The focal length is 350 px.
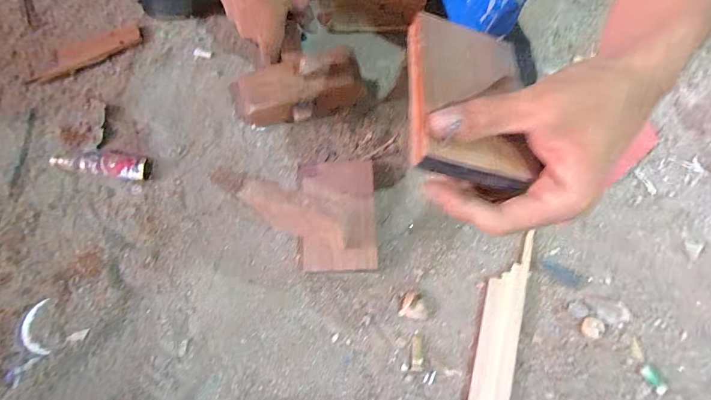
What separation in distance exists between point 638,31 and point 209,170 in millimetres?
397

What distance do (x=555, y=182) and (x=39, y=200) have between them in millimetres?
533

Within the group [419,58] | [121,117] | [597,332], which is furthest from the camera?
[121,117]

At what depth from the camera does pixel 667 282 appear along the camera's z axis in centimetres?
37.0

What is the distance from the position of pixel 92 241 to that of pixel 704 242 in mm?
672

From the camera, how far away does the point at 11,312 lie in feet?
1.25

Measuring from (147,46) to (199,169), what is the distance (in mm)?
203

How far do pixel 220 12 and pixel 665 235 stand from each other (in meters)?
0.60

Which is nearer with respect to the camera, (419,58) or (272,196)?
(419,58)

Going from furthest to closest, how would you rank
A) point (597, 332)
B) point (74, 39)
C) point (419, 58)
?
point (74, 39)
point (597, 332)
point (419, 58)

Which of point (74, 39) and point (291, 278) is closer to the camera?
point (291, 278)

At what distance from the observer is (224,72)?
0.45 m

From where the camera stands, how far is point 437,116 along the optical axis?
0.20 meters

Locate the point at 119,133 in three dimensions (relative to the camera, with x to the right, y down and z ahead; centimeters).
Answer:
(-28.4, -8.0, 42.7)

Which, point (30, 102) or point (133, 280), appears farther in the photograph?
point (30, 102)

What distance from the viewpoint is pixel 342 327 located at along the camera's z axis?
369mm

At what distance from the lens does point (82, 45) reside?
480 mm

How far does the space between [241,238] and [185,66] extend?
0.786 feet

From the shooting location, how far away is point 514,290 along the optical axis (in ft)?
1.20

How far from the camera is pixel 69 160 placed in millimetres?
408

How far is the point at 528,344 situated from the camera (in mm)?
359

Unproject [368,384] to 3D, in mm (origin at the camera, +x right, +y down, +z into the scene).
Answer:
(13, 184, 353)

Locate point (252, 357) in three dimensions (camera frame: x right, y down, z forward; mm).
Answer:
(-107, 163, 369)
